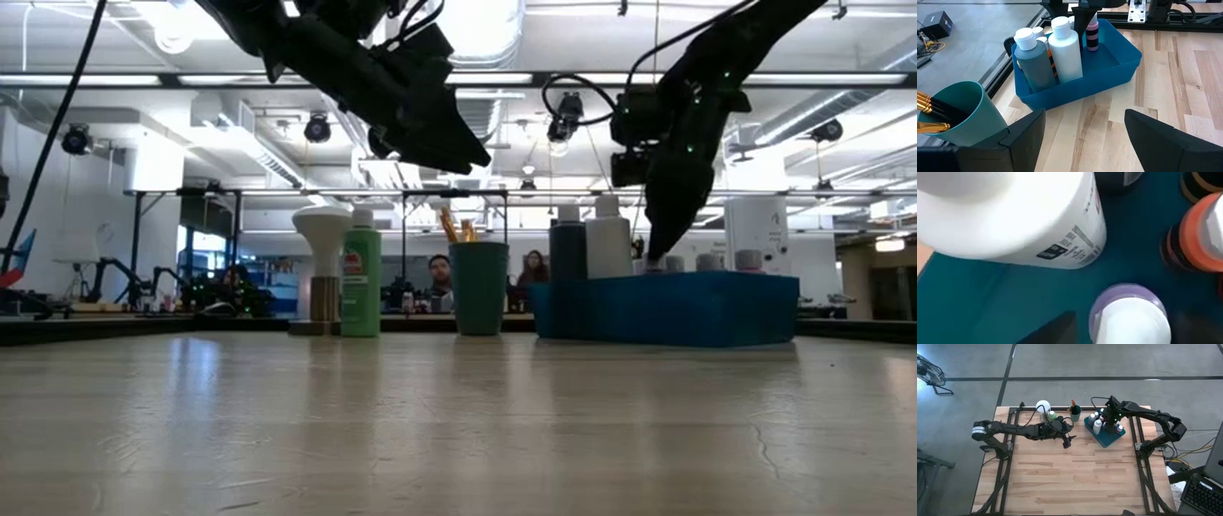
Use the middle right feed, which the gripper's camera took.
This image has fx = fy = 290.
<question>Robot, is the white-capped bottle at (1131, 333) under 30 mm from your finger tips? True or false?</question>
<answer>True</answer>
